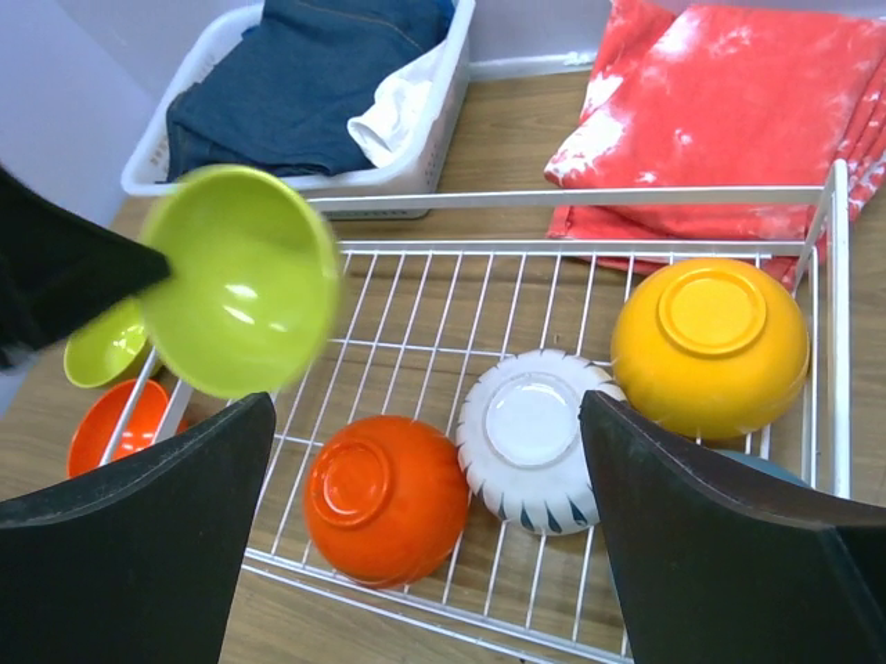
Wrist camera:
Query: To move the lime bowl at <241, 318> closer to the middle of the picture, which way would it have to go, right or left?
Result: Right
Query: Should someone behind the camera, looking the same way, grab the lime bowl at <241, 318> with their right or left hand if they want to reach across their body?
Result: Right
